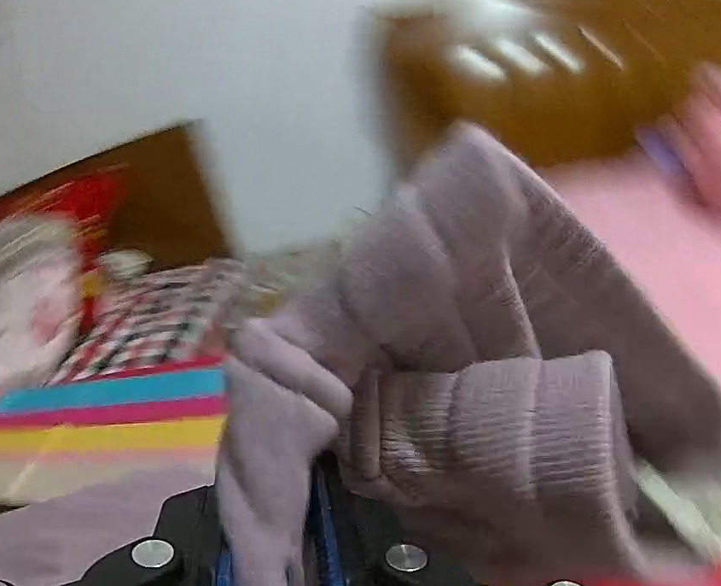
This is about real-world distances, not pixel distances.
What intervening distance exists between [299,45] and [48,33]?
869 mm

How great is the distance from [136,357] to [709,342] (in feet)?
3.520

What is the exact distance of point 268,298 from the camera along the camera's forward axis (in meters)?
1.321

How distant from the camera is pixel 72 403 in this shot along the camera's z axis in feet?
1.750

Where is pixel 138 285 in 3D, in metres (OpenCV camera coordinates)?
(-0.694, -0.028, 1.557)

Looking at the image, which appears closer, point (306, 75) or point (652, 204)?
point (652, 204)

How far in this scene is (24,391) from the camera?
0.585 metres

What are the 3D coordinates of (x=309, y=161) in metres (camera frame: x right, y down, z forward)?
(-0.156, -0.420, 1.649)

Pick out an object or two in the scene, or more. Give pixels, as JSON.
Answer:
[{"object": "soft mauve fleece pants", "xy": [450, 307]}]

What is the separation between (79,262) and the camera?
134.5 centimetres

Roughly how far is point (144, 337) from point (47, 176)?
0.884m

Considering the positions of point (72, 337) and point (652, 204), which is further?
point (72, 337)

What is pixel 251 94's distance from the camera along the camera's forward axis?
1555 mm

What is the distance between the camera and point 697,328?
0.558 m

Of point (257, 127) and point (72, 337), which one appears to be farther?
point (257, 127)

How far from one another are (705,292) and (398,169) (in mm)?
1171

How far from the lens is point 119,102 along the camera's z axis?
5.019ft

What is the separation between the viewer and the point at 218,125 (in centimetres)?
158.8
